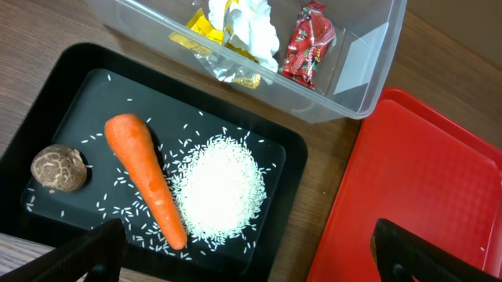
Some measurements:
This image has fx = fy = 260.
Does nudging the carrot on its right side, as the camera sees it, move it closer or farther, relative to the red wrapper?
Farther.

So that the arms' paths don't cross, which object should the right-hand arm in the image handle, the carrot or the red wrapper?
The red wrapper.

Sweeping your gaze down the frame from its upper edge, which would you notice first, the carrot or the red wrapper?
The red wrapper.

